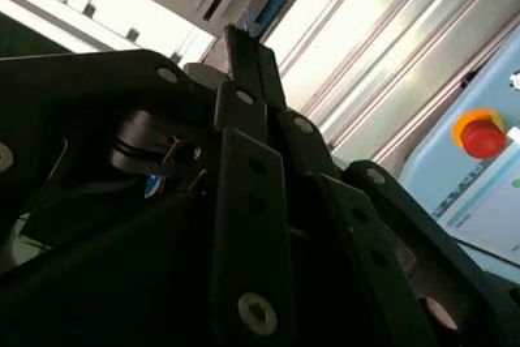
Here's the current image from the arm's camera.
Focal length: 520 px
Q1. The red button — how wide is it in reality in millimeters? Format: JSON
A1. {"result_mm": 31}

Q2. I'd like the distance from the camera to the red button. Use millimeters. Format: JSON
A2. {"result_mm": 374}

